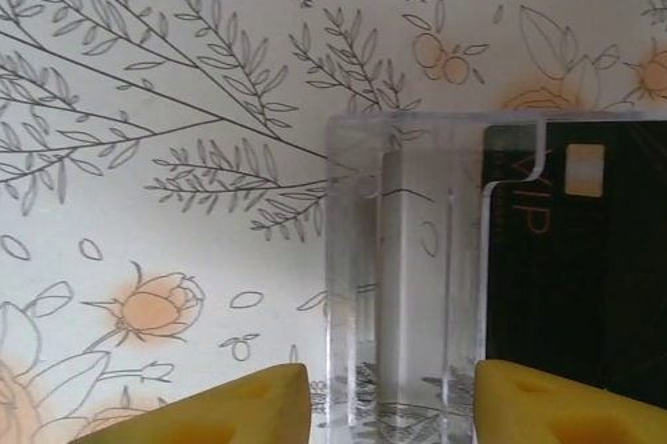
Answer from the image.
where's the credit cards near (623,255) from the tool tip, lateral vertical and depth
Roughly is fine. Spell it out.
Answer: Five centimetres right, two centimetres up, two centimetres forward
Check the distance from my fingertips to the rack near (403,295). Roughly is fine. Spell it out.
Answer: Six centimetres
